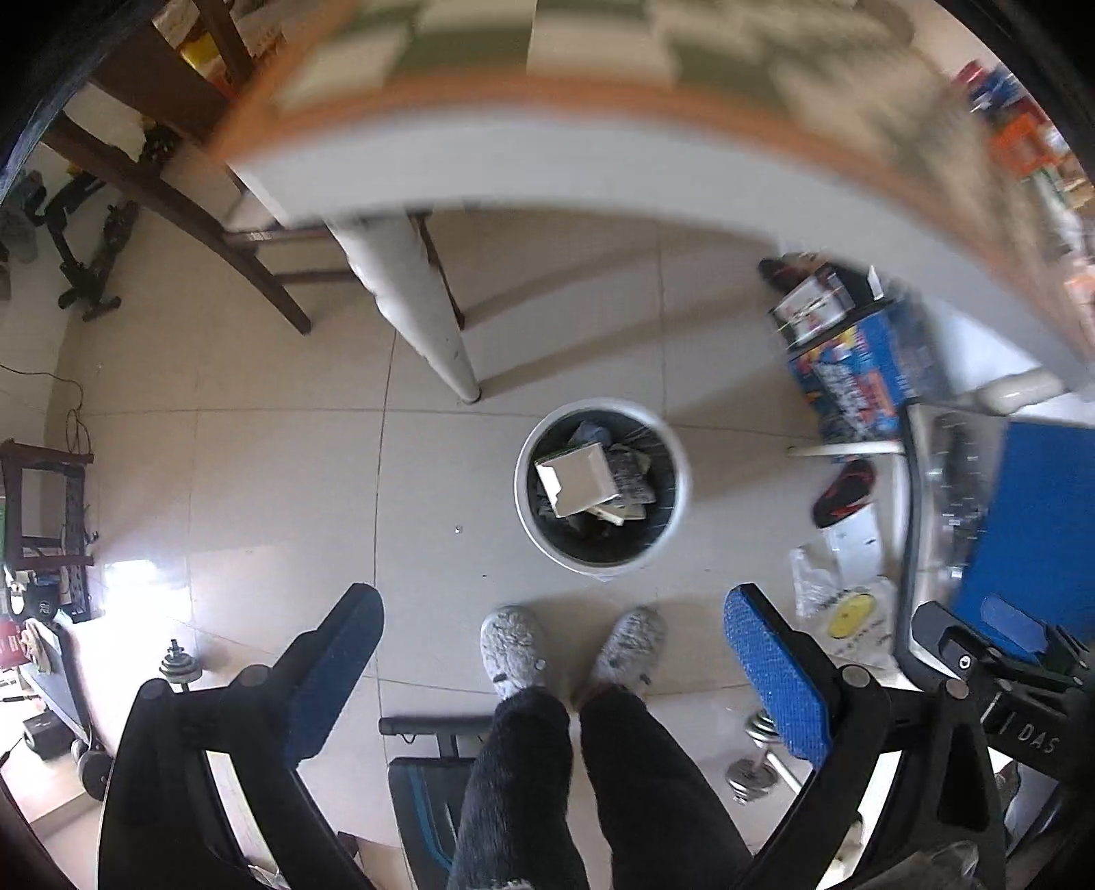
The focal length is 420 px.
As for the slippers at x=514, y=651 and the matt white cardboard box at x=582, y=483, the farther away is the slippers.
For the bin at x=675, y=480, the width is 10 inches.
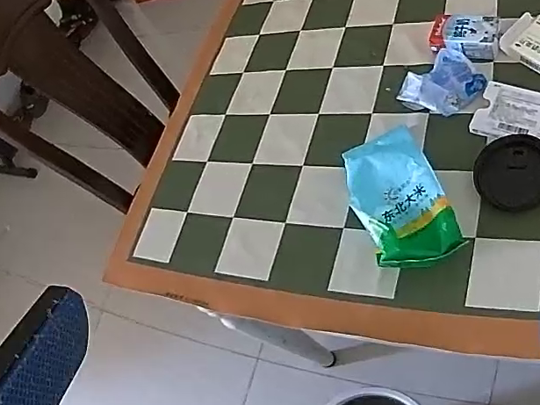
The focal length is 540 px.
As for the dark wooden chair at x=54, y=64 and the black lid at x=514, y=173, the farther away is the dark wooden chair.
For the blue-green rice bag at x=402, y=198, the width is 4 inches.
